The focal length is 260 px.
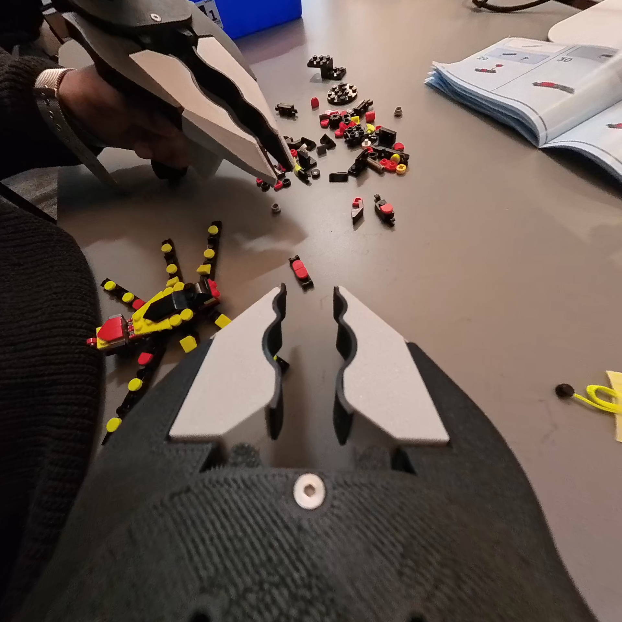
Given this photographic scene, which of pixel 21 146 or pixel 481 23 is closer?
pixel 21 146

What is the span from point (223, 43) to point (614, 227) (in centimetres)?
29.0

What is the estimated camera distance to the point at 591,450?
0.409 feet

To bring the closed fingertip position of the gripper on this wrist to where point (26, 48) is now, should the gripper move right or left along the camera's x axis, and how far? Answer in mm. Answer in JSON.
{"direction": "left", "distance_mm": 708}

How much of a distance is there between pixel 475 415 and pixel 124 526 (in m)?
0.080

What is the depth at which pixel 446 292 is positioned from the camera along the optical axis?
0.557 feet

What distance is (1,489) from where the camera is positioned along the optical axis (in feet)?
0.454

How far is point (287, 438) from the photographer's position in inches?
5.86

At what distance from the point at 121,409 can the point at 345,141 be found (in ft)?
0.902

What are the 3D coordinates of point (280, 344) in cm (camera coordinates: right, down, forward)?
(-1.4, 1.5, 11.6)

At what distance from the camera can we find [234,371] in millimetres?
81

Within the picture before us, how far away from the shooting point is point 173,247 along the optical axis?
224mm

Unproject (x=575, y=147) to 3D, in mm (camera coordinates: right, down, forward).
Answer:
(187, -116, 184)

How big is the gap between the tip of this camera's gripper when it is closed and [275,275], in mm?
53

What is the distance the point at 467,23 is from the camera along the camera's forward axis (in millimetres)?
296

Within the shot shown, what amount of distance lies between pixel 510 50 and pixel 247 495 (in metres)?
0.407

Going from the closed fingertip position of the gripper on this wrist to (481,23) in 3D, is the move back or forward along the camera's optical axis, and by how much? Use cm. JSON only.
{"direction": "forward", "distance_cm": 13.8}

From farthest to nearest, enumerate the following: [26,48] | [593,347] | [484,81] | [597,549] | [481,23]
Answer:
[26,48]
[481,23]
[484,81]
[593,347]
[597,549]

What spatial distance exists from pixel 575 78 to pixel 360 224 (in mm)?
206

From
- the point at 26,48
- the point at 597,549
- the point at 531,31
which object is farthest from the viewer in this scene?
the point at 26,48

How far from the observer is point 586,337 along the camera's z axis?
0.475 ft

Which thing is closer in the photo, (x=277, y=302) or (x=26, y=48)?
(x=277, y=302)

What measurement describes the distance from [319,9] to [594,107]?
0.382 m

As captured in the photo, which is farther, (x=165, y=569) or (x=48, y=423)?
(x=48, y=423)

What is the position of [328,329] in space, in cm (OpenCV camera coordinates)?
(1.1, 1.2, 17.2)

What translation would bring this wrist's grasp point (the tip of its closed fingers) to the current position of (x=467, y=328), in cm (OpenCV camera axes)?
(9.5, 2.5, 0.5)

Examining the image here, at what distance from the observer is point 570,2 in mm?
280
